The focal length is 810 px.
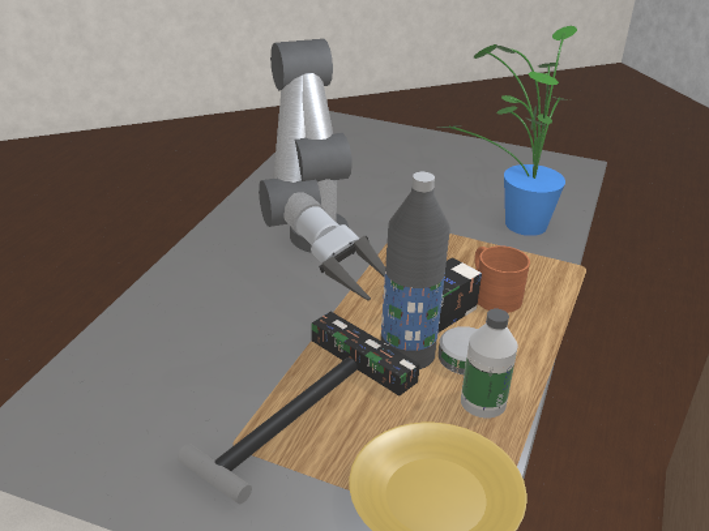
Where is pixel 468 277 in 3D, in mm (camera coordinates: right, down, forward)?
(187, 19, 1334)

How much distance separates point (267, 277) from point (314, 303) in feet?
0.38

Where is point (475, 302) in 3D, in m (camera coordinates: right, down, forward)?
(0.206, 0.062, 1.375)

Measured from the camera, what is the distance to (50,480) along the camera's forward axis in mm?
1043

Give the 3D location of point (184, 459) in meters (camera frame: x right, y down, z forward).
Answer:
(-0.221, 0.253, 1.055)

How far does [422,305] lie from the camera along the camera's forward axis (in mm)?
1182

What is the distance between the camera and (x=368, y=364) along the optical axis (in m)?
1.22

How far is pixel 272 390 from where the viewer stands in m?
1.20

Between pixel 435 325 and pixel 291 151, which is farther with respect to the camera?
pixel 291 151

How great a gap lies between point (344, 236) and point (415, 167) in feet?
1.75

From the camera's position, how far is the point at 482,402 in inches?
45.35

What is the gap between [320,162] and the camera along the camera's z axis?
4.683 ft

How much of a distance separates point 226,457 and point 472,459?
0.33 metres

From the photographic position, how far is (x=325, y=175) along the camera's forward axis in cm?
144.5

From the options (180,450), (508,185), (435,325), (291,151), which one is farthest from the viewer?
(508,185)

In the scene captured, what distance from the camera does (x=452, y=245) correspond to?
1.56 m

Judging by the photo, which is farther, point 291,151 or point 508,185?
point 508,185

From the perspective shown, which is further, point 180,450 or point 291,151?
point 291,151

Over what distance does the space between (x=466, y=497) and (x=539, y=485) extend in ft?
4.25

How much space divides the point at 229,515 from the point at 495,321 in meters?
0.43

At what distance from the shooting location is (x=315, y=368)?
1245mm

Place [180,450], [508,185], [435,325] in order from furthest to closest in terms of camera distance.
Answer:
1. [508,185]
2. [435,325]
3. [180,450]

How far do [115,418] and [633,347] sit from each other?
6.817 ft
